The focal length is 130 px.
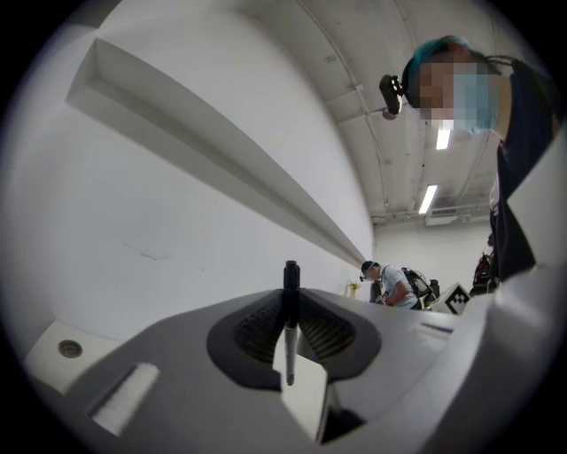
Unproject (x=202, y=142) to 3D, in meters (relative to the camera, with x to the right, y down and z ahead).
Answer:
(-0.315, -0.318, 0.409)

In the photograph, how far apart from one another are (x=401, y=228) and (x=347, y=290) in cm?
372.4

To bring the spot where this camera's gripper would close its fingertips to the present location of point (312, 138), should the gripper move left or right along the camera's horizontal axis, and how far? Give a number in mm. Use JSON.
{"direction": "right", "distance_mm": 174}

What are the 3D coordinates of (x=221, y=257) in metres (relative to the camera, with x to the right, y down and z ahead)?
(-0.236, 0.116, 0.454)

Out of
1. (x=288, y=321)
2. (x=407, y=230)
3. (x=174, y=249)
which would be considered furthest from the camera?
(x=407, y=230)

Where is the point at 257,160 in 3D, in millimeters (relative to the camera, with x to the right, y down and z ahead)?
(-110, -258, 485)

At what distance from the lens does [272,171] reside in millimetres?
537

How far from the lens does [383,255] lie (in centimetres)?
372.2

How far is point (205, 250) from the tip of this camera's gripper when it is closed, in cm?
41.4

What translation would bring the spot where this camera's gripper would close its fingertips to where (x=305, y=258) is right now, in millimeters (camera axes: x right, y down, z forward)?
(125, 166, 765)

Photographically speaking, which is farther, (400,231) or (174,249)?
(400,231)

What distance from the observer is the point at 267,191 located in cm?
66.0

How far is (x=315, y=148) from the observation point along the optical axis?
0.822m

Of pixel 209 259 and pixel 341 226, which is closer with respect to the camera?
pixel 209 259

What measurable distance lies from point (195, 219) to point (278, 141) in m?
0.444

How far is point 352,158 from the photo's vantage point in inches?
82.10

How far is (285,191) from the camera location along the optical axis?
663 mm

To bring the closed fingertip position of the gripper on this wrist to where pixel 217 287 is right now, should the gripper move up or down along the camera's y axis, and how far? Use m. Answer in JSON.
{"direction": "down", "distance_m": 0.169}

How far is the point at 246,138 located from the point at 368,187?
312.5 cm

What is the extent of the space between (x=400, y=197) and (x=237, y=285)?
400.1 cm

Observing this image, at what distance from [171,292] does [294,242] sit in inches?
25.44

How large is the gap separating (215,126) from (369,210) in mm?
4192

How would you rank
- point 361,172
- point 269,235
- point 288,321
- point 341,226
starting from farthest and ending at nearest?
point 361,172 > point 341,226 > point 269,235 > point 288,321

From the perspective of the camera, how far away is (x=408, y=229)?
347.5 cm

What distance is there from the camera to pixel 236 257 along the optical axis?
0.500 m

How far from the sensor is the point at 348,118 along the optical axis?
143.8cm

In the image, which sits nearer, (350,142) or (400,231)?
(350,142)
